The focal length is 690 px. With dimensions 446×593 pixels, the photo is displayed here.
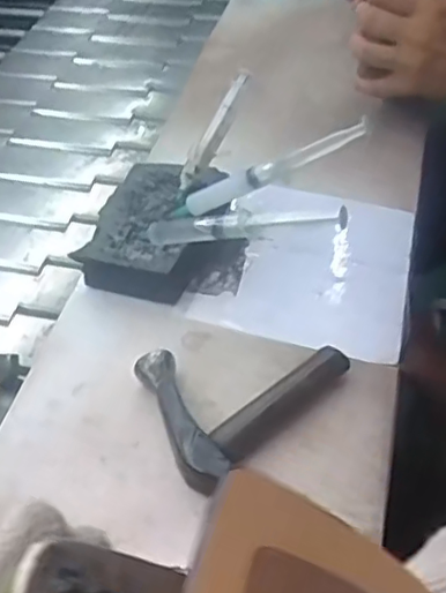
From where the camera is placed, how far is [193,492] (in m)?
0.410

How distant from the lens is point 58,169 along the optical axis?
0.755 m

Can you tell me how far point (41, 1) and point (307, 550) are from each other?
1092 mm

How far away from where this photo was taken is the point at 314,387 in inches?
17.67

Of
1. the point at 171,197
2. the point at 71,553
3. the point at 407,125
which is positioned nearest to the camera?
the point at 71,553

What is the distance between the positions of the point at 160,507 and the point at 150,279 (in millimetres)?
179

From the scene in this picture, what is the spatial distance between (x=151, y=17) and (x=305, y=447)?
2.593 ft

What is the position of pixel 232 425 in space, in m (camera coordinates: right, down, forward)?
(0.006, 0.080, 0.427)

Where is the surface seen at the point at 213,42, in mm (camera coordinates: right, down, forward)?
(-12, -295, 831)

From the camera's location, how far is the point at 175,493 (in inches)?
16.17

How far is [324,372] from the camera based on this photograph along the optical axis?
453mm

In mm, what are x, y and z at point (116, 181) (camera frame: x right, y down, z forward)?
(-112, -119, 730)

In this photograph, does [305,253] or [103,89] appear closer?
[305,253]

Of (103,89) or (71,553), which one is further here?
(103,89)

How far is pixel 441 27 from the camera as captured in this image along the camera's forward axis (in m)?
0.610

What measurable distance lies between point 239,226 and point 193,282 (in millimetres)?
79

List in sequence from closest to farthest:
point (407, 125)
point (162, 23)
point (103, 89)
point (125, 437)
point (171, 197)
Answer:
1. point (125, 437)
2. point (171, 197)
3. point (407, 125)
4. point (103, 89)
5. point (162, 23)

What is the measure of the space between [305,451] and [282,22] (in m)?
0.635

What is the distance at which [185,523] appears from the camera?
0.399 meters

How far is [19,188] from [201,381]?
0.373m

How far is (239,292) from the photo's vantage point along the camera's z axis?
1.746ft

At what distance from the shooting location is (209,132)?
1.871 feet

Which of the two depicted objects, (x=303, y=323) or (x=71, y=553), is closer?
(x=71, y=553)
